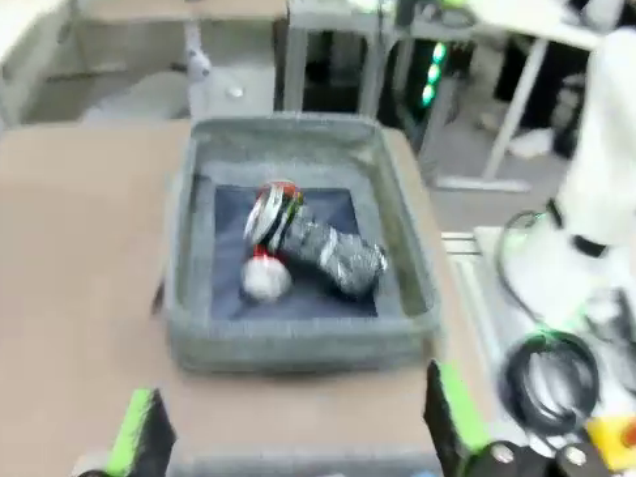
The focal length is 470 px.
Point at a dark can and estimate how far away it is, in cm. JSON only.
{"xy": [338, 254], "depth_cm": 43.9}
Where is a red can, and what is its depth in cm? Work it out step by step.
Location: (264, 280)
Endpoints: (245, 265), (285, 292)
Size in pixels = sqrt((285 - 245)^2 + (292 - 265)^2) = 48 px
Physical size ≈ 4.4 cm
Depth = focal length * physical size / size in pixels = 470 * 4.4 / 48 = 43.1 cm
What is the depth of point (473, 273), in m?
0.678
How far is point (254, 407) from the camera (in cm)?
39.2
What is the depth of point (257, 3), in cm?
134.4
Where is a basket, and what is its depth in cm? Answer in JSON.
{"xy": [301, 343], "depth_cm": 35.1}
